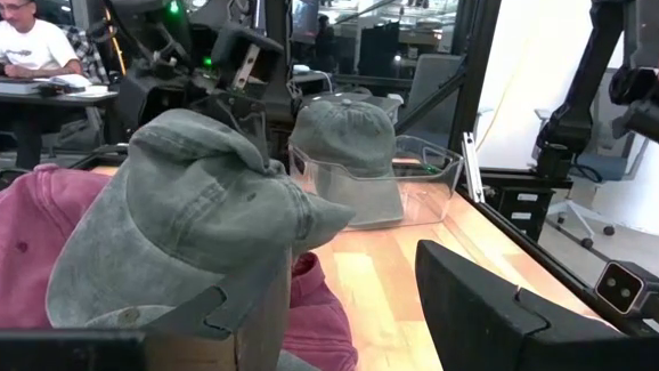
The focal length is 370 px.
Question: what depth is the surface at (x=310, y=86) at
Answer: 147.0 cm

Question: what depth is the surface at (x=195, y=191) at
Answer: 18.7 cm

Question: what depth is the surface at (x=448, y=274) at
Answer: 8.3 cm

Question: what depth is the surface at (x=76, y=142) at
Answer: 200.7 cm

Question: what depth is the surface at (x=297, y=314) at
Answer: 31.6 cm

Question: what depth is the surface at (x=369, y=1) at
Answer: 303.3 cm

